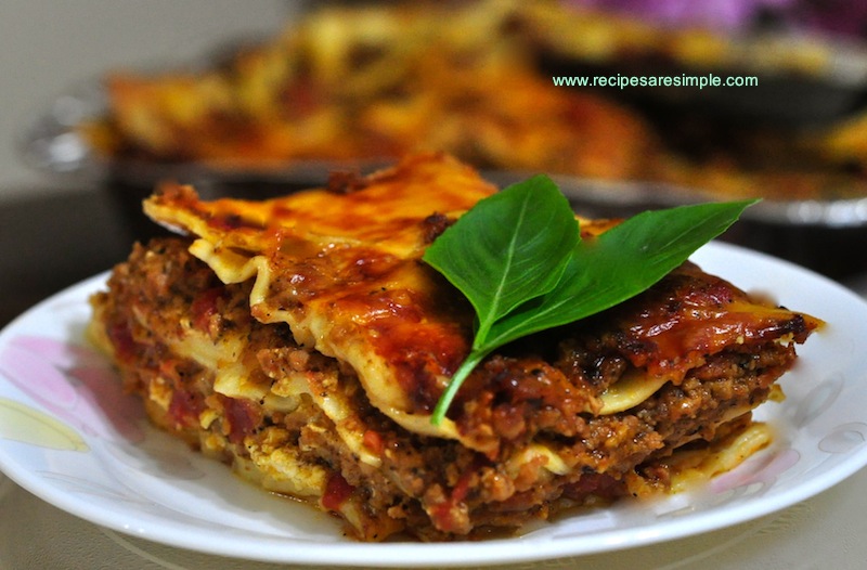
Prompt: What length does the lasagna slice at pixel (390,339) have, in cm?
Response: 11.9 centimetres.

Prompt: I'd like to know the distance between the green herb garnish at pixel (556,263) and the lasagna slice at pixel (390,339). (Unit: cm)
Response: 3.1 centimetres.

